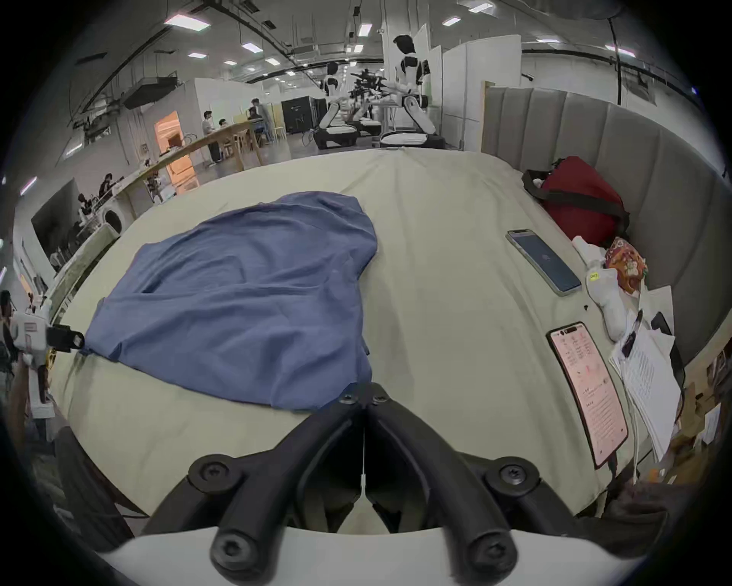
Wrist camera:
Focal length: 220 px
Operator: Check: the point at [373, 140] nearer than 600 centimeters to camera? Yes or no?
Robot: yes
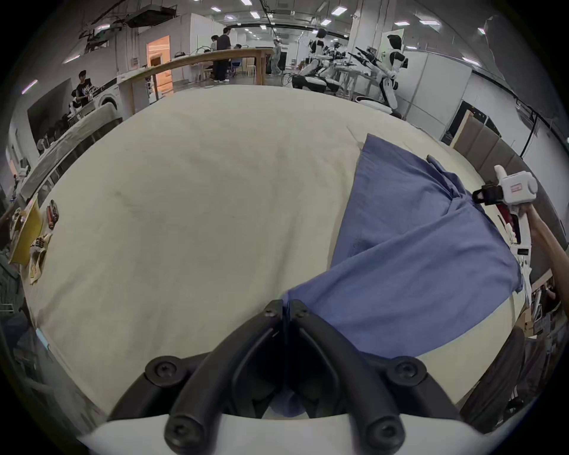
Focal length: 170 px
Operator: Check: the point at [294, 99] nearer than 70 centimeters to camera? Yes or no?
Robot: yes
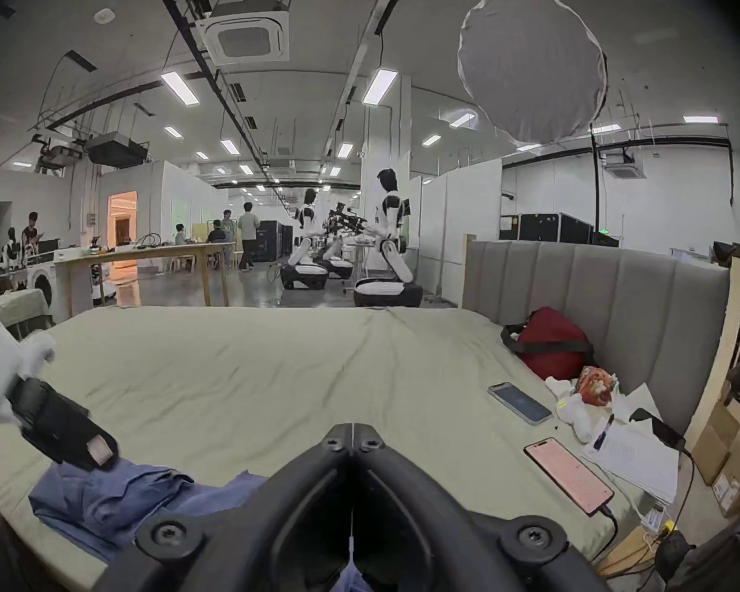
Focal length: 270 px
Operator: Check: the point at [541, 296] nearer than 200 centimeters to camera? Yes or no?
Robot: yes
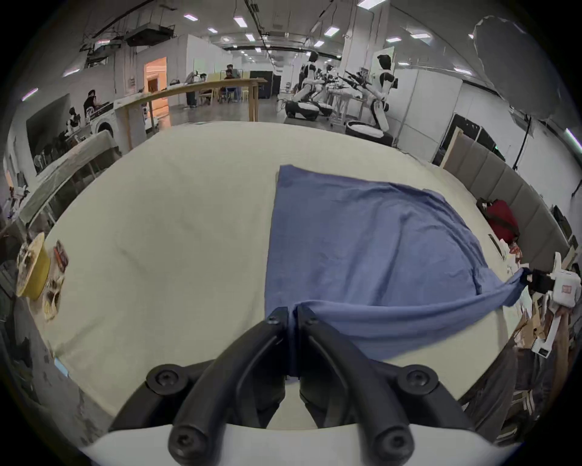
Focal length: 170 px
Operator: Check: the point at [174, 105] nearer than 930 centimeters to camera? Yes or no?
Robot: yes
